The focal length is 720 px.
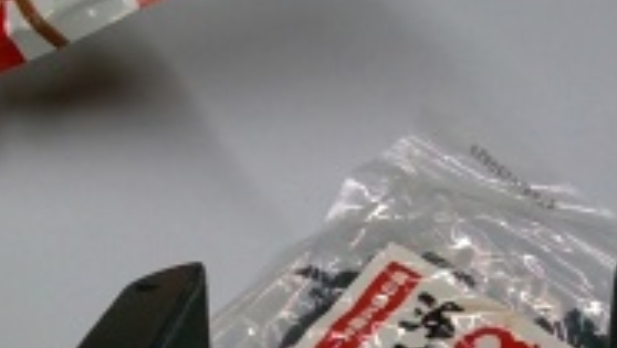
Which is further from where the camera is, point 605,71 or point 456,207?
point 605,71

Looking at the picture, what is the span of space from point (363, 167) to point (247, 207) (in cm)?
5.3

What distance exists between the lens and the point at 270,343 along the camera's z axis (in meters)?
0.240

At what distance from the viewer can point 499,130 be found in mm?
330

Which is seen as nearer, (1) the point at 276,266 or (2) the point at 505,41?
(1) the point at 276,266

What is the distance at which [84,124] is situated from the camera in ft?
1.179

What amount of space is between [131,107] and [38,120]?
45 millimetres

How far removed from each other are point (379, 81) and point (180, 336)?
0.955 ft

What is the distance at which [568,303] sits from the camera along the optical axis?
0.241 metres

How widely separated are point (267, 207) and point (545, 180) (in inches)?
4.68

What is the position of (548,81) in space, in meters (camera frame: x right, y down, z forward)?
(0.117, -0.045, 0.352)

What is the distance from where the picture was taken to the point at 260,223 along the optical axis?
0.302 m

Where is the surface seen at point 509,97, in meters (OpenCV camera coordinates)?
(0.096, -0.036, 0.347)

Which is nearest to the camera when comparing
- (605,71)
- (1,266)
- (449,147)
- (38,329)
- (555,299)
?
(555,299)

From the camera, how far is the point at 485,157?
1.033 ft

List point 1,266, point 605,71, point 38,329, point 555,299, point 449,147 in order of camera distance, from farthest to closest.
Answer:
point 605,71 > point 449,147 > point 1,266 > point 38,329 > point 555,299

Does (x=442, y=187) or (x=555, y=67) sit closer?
(x=442, y=187)

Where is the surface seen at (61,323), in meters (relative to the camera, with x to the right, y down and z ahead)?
(-0.094, 0.057, 0.275)

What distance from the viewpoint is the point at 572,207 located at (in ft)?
0.954

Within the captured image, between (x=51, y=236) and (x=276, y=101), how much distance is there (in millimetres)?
123

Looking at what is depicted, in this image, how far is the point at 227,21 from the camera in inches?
16.25

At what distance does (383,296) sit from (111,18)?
0.162 meters

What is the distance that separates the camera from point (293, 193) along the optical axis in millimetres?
312
